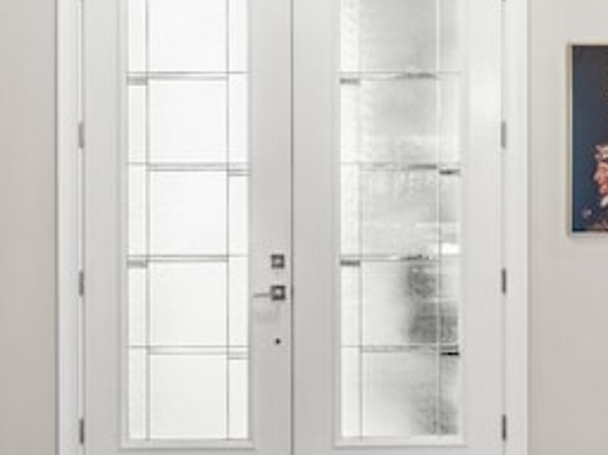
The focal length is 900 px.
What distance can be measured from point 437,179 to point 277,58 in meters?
0.83

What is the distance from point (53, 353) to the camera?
3738 millimetres

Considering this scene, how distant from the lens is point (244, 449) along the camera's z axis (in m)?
3.77

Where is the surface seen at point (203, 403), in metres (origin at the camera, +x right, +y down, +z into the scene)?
(-0.41, 0.72, 3.76)

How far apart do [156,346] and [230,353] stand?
307 millimetres

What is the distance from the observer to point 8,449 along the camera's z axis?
376 cm

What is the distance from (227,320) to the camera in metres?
3.74

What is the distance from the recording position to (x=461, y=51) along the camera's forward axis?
3723 millimetres

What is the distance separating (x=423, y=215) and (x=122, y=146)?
128 centimetres

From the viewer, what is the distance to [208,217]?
372 centimetres

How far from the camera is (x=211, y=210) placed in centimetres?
372

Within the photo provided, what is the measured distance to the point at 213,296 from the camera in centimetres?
374

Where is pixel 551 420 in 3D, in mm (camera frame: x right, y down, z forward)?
(1034, 801, 3821)

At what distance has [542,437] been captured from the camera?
151 inches

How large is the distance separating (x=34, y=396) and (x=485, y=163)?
210 centimetres

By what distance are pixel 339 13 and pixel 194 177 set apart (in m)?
0.91

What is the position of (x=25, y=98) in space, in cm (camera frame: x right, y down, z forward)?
(-115, -53, 368)

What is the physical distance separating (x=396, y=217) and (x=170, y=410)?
1.23 metres
